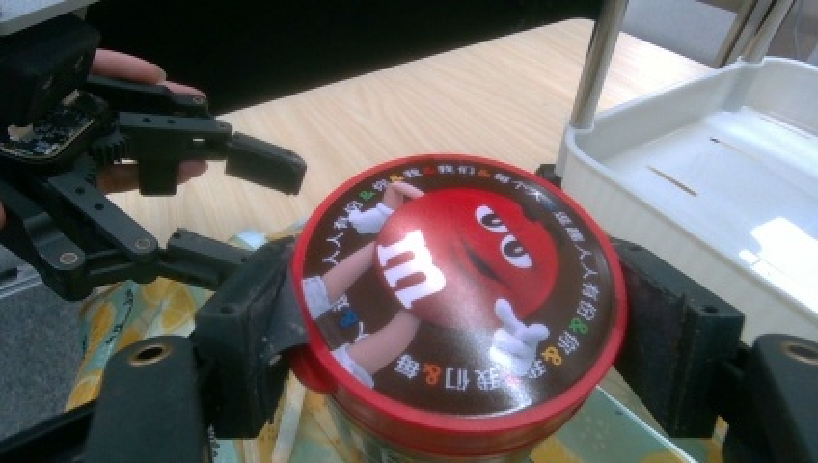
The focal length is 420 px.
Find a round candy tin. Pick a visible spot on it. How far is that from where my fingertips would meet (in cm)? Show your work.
Where the fingertips would meet: at (441, 255), depth ≈ 11.2 cm
Round candy tin: at (462, 290), depth ≈ 7.7 cm
Forward = object depth - fingertip depth = 7.7 - 11.2 = -3.5 cm
Right of the fingertips ≈ 0.1 cm
Down from the fingertips ≈ 0.4 cm
Total distance = √(forward² + right² + down²) = √((-3.5)² + 0.1² + 0.4²) = 3.5 cm
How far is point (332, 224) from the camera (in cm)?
8.6
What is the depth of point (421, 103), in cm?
40.9
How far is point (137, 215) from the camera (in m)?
0.31
